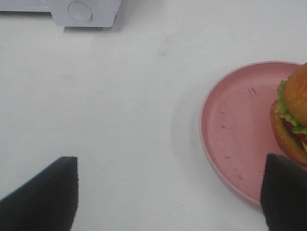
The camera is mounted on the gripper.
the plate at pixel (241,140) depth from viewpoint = 37.9 cm.
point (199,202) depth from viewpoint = 34.4 cm.
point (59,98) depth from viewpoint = 44.7 cm.
